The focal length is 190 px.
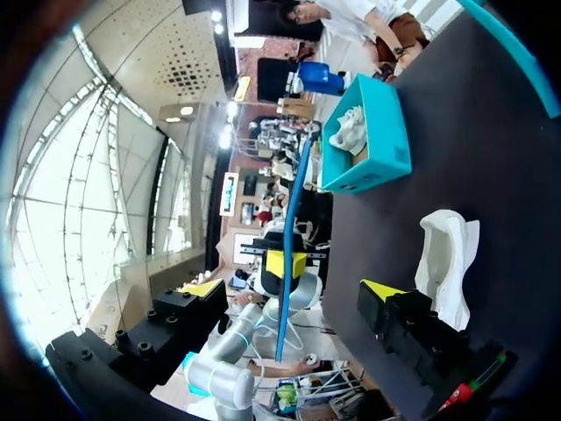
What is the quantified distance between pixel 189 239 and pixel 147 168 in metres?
3.374

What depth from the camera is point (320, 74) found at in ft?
7.505

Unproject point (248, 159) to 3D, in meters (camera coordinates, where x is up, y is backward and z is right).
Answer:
(2.278, -7.051, -1.783)

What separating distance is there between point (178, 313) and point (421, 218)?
0.468m

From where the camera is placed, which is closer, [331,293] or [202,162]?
[331,293]

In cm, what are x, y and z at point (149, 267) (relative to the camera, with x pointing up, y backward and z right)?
(-167.3, -451.3, -467.6)

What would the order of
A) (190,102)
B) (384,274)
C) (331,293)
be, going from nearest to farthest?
(384,274), (331,293), (190,102)

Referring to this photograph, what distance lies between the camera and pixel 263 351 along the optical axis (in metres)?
0.812

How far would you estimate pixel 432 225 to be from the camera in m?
0.228

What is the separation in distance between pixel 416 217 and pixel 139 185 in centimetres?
651.5

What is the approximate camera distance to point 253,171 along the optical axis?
7160 mm

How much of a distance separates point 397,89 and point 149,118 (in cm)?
700.1

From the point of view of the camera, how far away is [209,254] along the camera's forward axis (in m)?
7.439

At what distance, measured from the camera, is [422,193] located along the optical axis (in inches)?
14.32

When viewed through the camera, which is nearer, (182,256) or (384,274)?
(384,274)

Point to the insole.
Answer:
[288,239]

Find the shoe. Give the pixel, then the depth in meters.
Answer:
[447, 264], 0.219 meters

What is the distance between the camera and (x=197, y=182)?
6595 millimetres

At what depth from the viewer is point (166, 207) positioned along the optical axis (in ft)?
18.481
